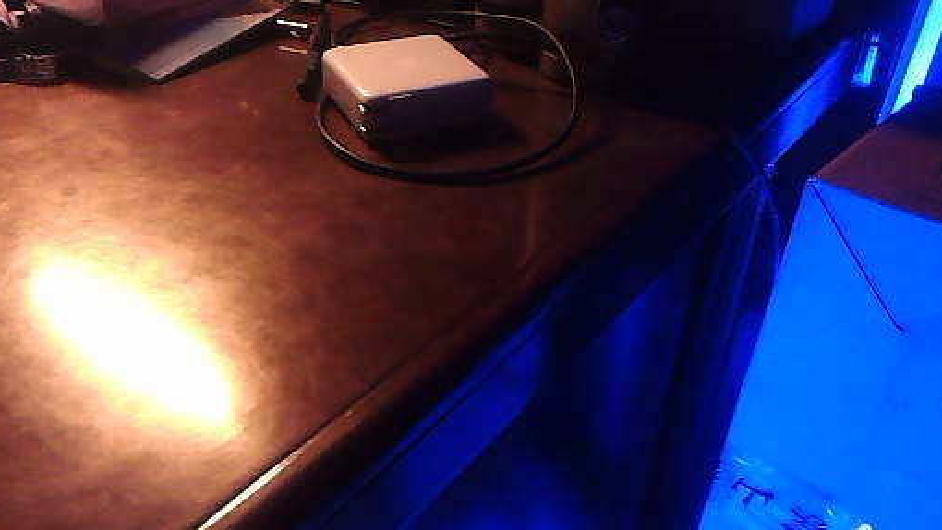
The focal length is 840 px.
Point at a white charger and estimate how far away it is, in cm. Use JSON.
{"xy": [412, 85], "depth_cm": 46.2}
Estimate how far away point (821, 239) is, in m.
0.367
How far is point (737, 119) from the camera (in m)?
0.500
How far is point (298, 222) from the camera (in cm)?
39.5
